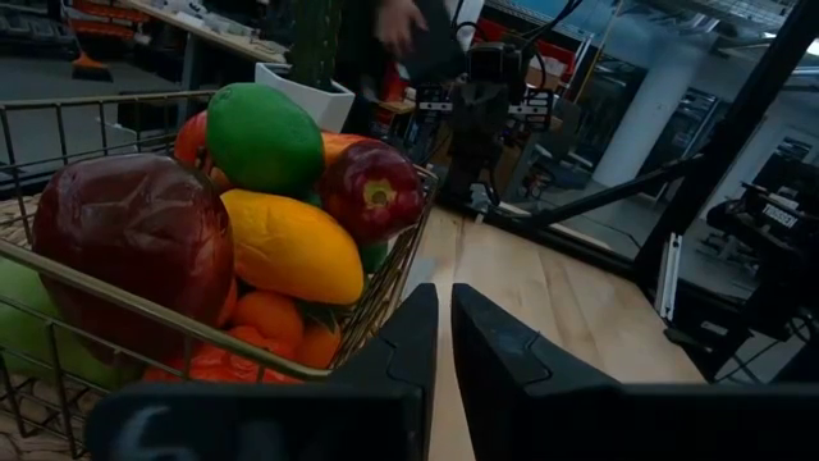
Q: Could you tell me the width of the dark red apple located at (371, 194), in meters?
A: Something like 0.058 meters.
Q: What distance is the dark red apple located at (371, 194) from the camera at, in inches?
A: The camera is 9.3 inches from the dark red apple located at (371, 194).
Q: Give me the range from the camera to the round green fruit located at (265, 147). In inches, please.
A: That's 9.9 inches.
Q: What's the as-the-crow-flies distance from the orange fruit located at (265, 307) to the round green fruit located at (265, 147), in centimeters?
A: Close to 9.6 centimeters.
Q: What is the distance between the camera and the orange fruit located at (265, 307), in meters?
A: I'd estimate 0.225 meters.
